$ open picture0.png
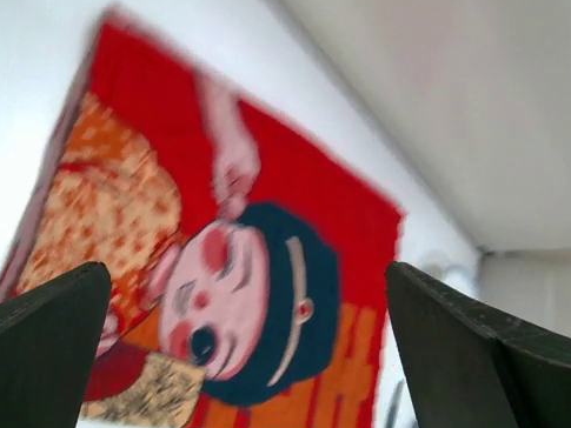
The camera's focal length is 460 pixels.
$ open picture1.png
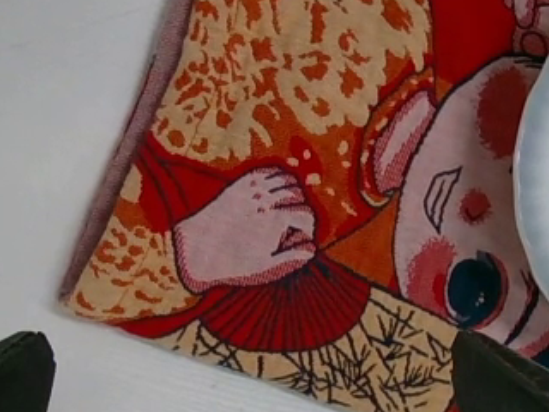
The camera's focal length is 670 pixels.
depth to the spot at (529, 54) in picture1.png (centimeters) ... 39
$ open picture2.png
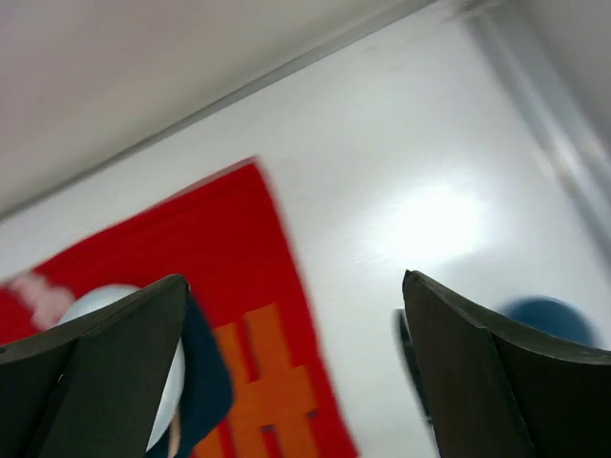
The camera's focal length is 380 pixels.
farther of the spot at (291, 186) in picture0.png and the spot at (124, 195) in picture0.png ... spot at (291, 186) in picture0.png
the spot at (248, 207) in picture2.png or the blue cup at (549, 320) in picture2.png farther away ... spot at (248, 207) in picture2.png
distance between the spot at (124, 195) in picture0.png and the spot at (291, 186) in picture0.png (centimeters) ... 23
